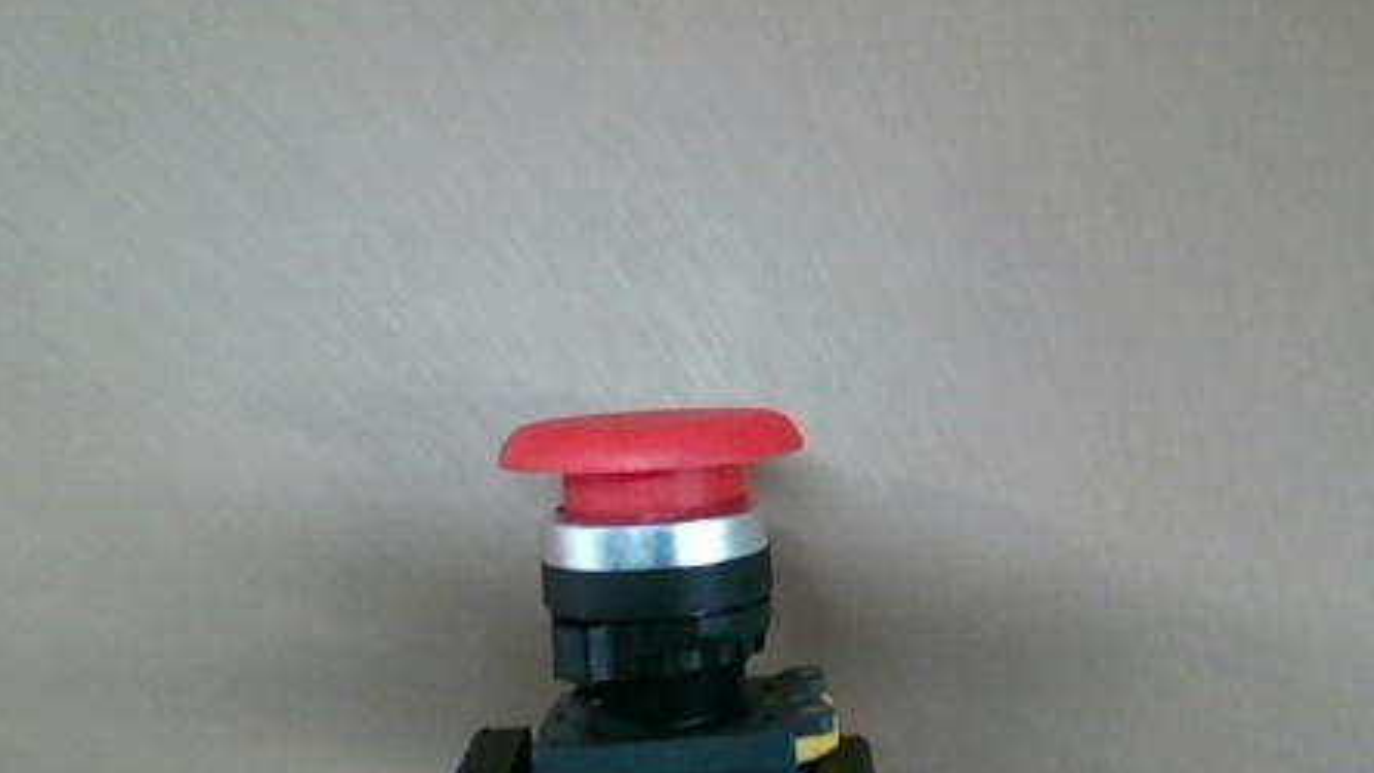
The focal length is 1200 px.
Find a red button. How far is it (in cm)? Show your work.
Position in the image: (642, 462)
Endpoints: (647, 413), (654, 521)
Size in the image = √((654 - 647)² + (521 - 413)²) = 108 px
Actual size ≈ 1.3 cm
Depth = focal length · actual size / size in the image = 1200 · 1.3 / 108 = 14.4 cm
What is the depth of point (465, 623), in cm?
18.5
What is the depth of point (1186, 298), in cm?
19.3
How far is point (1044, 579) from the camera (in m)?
0.188
